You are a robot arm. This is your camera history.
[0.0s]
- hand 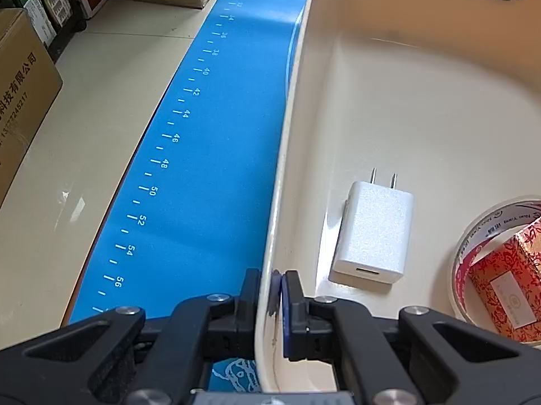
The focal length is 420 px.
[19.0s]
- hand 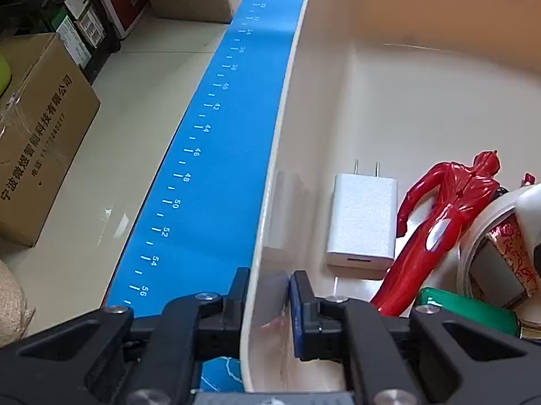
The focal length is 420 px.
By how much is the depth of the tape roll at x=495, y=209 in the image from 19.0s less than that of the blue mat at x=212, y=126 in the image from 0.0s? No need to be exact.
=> 4 inches
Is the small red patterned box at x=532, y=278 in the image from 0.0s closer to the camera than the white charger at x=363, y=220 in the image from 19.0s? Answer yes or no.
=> yes
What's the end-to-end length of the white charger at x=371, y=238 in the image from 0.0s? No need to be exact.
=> 2 inches
